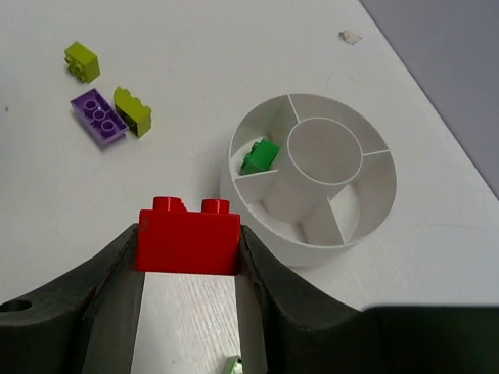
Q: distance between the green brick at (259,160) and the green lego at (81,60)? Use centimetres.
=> The distance is about 22.8 cm.
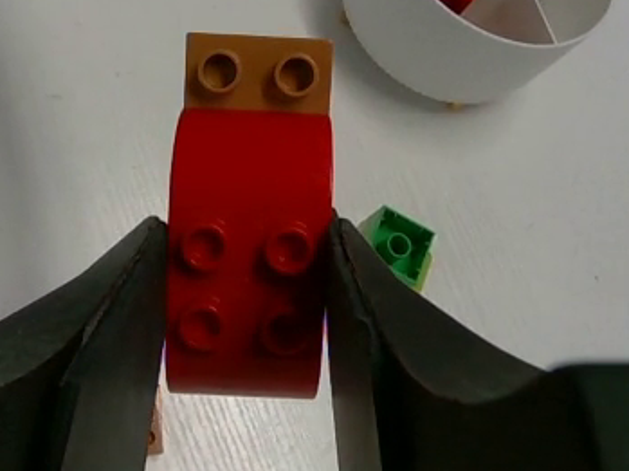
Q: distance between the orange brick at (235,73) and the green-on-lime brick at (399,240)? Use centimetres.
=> The distance is about 24.4 cm.
